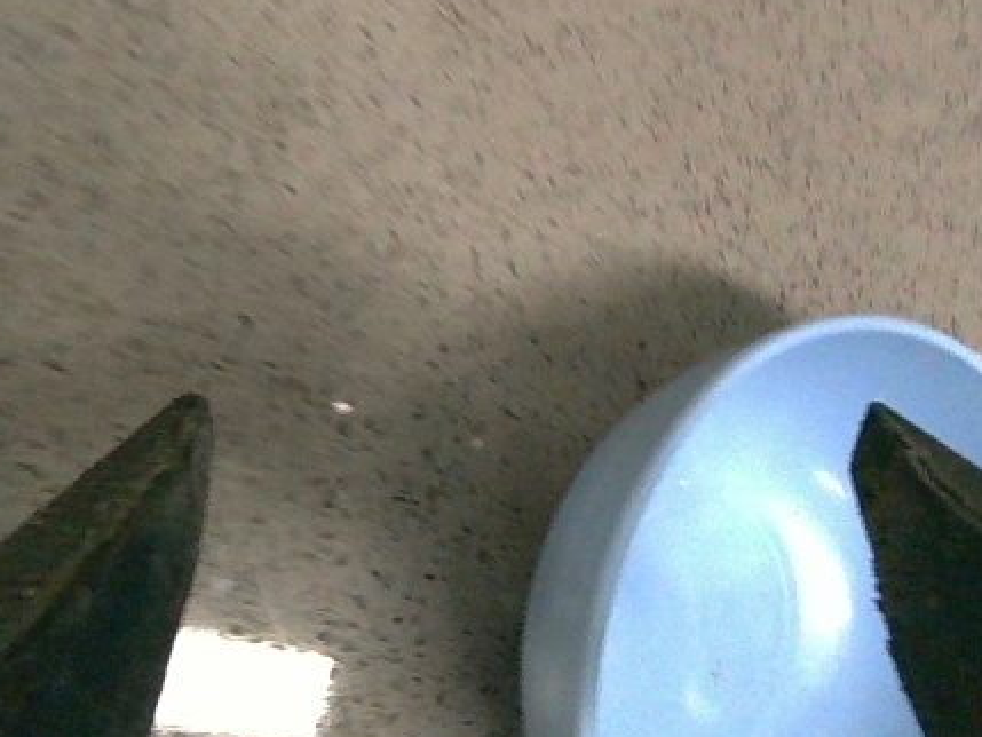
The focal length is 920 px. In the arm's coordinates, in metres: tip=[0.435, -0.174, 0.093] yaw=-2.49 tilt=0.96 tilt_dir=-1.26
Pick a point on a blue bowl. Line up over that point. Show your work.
Blue bowl: at (738, 598)
Where the gripper would land: (271, 502)
Error right in the image ~ 0.116 m
Error up in the image ~ -0.016 m
Image right, in the arm's axes = (cos(yaw), sin(yaw)) = (cos(-2.49), sin(-2.49)) = (-0.795, -0.606)
Image up, in the arm's axes = (-sin(yaw), cos(yaw)) = (0.606, -0.795)
Move = error right * image right + error up * image up = 0.116 * (-0.795, -0.606) + (-0.016) * (0.606, -0.795) = (-0.102, -0.058) m
Target = tip + move = (0.435, -0.174) + (-0.102, -0.058) = (0.333, -0.232) m
Distance to move = sqrt((-0.102)**2 + (-0.058)**2) = 0.117 m
Lined up before moving (within 0.02 m)? 0.117 >= 0.02, so no
